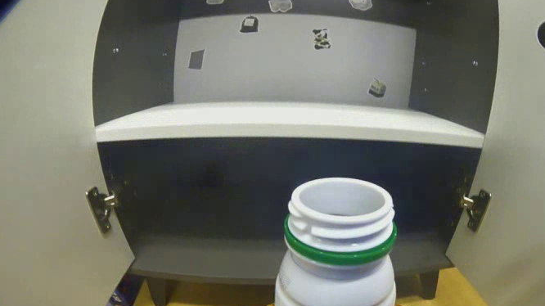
1. Need depth of the bottle @ <335, 294> from the camera.
7.1 cm from the camera.
2. How far away from the viewer does the cabinet @ <293, 123> sit?
The depth is 24.3 cm.
3. What distance separates the surface at <386, 106> from the camera?
About 50.9 cm from the camera.
4. Given the surface at <321, 199> and the surface at <383, 15>, return the one closer to the camera.
The nearer one is the surface at <321, 199>.
5. From where this photo was taken, how far away is the surface at <193, 260>?
Around 30.0 cm.
6. How far away does the surface at <114, 125> sit from the point where this was shot?
Depth: 27.1 cm.
7. Please report the distance between the lens and the surface at <204, 276>.
Somewhere near 27.5 cm.
